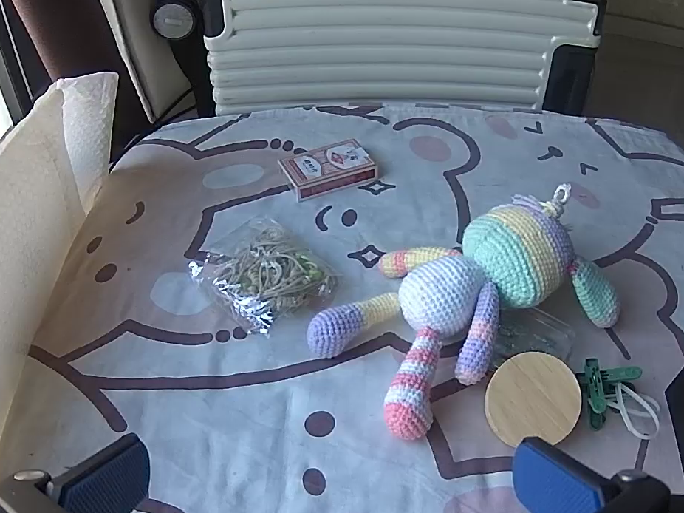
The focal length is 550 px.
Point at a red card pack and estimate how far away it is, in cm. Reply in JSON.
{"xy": [329, 170], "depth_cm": 54.2}
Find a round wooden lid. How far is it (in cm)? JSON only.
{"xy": [534, 401], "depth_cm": 35.5}
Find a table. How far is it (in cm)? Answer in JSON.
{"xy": [259, 440], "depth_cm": 37.5}
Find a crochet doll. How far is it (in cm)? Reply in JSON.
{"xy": [470, 284], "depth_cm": 38.6}
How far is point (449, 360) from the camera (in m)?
0.407
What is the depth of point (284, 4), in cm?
54.2
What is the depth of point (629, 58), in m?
1.178
